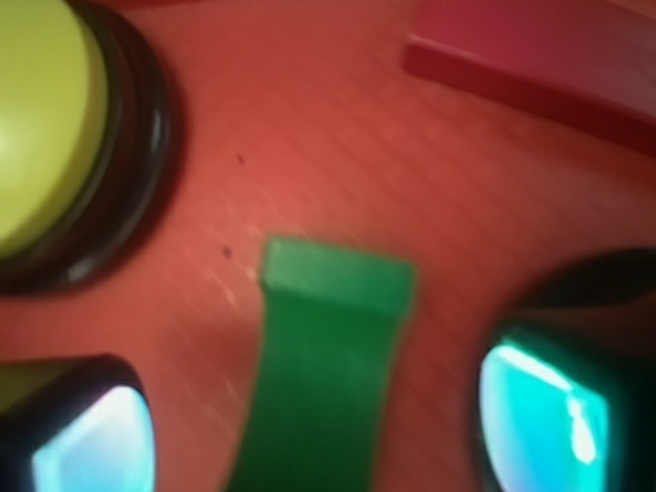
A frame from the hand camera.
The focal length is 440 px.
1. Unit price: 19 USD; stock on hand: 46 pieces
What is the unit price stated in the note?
19 USD.
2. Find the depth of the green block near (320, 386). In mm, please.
99
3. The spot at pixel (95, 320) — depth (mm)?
118
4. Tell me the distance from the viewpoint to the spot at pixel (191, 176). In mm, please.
119
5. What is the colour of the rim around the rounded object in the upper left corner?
Black.
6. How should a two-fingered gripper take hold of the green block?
It should close its fingers gently on the block's two opposite long sides.
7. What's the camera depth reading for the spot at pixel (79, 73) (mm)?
93
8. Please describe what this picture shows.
The picture is a close, slightly blurred view of several objects on a reddish surface, including a green block, a red block and a rounded yellow-green object with a black rim, with dark, shiny shapes at the lower left and lower right.
